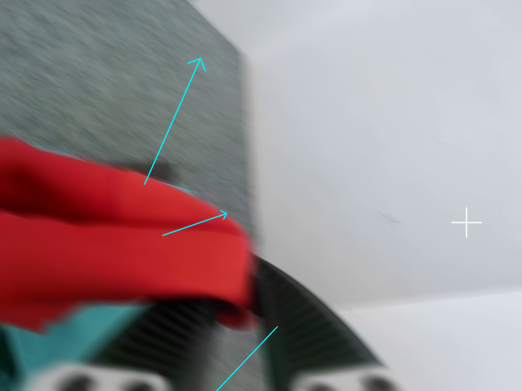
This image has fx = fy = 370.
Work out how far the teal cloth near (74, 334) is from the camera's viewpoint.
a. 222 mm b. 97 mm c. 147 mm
a.
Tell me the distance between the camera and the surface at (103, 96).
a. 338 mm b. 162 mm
a.
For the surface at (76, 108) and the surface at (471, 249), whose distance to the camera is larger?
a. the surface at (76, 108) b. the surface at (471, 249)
b.
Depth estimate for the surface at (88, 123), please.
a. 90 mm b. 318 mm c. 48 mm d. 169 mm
b.
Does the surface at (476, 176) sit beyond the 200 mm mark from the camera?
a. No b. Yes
b.
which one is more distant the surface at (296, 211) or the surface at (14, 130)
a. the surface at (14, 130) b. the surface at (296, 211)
b.
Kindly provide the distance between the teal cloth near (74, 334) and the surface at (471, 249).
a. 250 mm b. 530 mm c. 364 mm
c.
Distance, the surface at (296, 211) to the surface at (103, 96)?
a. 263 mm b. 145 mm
a.
